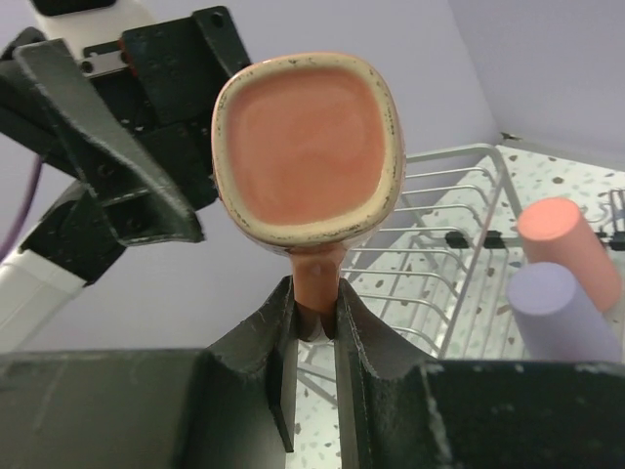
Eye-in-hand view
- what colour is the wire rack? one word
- white
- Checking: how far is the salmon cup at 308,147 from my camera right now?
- Close to 8.1 cm.
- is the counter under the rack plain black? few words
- no, it's white with speckles
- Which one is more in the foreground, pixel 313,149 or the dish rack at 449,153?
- Pixel 313,149, by the look of it.
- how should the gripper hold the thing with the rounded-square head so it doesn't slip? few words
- firmly by its narrow neck, between both fingers
